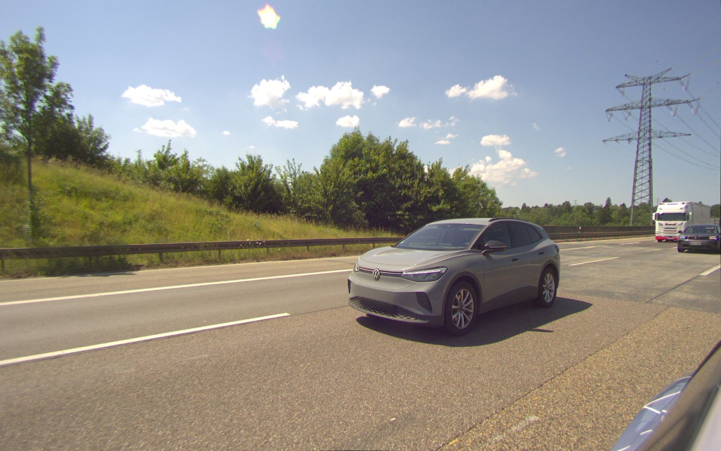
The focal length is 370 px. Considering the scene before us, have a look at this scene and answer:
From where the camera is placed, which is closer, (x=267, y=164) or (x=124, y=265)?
(x=124, y=265)

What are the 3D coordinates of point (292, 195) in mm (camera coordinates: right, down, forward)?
(-4844, -1918, 28645)

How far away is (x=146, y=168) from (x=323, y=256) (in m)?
17.0

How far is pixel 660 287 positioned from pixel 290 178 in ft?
80.0

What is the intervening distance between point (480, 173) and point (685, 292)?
28.0 metres

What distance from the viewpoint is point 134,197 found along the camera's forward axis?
17807 mm

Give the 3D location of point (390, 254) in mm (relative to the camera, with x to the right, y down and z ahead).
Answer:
(546, 494, 5793)

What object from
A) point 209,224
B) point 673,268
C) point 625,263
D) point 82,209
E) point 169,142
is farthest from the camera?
point 169,142

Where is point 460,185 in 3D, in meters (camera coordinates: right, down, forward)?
(8.21, -2.70, 29.30)

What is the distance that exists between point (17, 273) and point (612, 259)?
68.0ft

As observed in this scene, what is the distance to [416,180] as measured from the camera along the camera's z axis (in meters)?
29.3

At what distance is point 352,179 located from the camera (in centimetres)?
2771

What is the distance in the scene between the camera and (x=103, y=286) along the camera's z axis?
8642 millimetres

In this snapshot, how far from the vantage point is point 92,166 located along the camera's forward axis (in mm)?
23963

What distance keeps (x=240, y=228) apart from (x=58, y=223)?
722 centimetres

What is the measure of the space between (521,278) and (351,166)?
2446 centimetres

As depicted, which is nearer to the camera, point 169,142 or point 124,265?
point 124,265

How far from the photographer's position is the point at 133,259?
1311 centimetres

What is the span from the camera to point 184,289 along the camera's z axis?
27.1ft

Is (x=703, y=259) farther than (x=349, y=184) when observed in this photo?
No

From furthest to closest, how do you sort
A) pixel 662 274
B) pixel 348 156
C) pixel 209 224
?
pixel 348 156
pixel 209 224
pixel 662 274

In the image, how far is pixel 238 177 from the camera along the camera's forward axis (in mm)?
27547

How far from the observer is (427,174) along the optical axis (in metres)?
31.0
